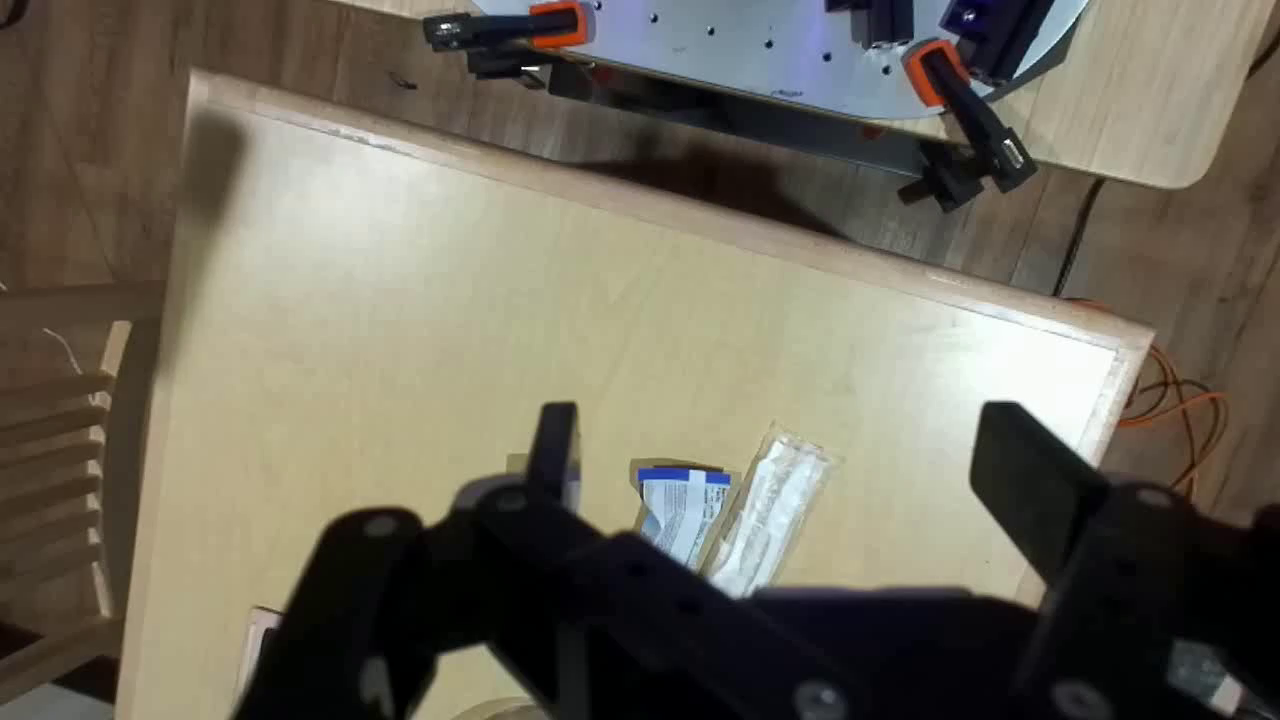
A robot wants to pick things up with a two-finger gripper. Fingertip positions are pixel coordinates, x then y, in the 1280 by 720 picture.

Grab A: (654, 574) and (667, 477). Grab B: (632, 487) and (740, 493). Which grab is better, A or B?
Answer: B

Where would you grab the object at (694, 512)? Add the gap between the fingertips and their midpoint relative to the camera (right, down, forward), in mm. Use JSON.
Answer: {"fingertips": [[676, 550], [693, 454]], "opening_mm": 82, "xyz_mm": [32, 112, 579]}

